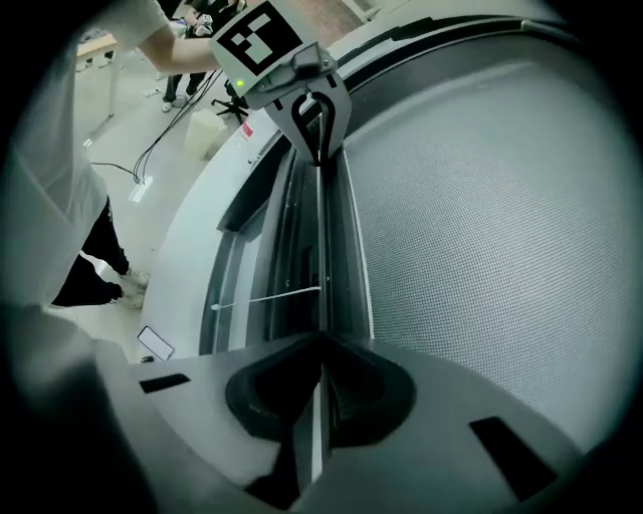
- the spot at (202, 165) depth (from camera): 103 centimeters
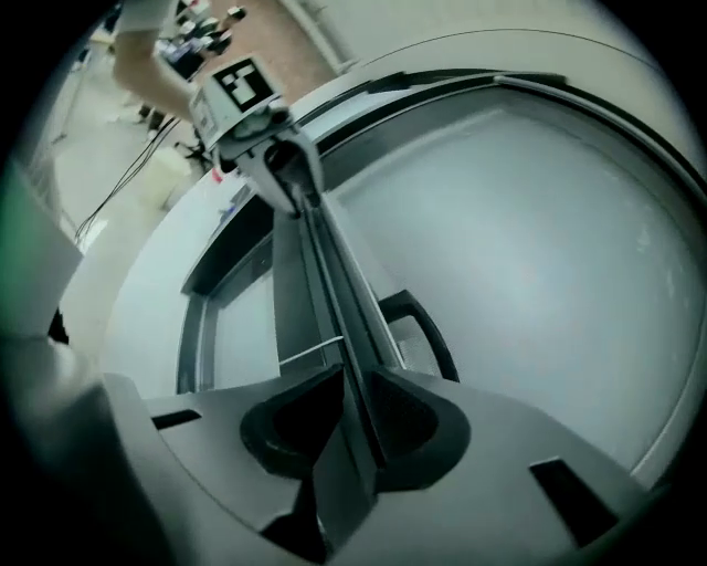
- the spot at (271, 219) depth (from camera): 47 centimeters
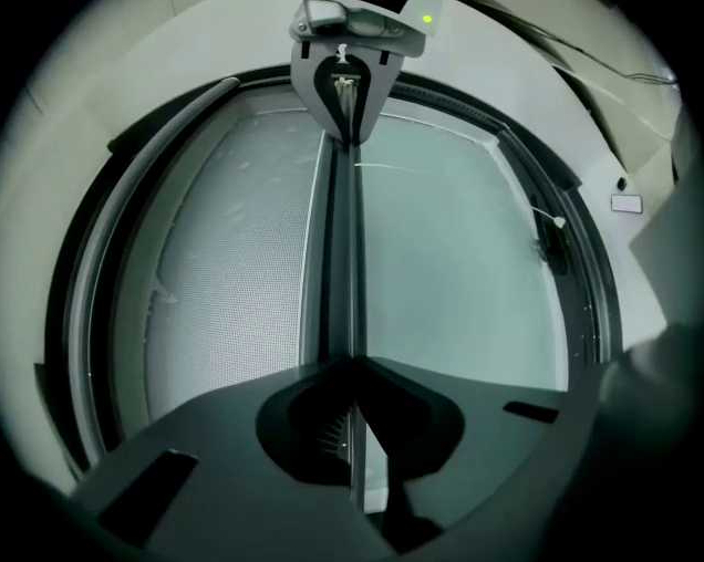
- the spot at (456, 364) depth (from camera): 17 centimeters
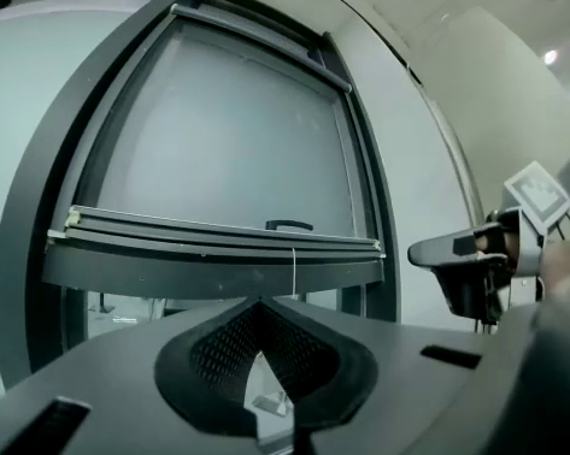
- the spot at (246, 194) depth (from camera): 44 centimeters
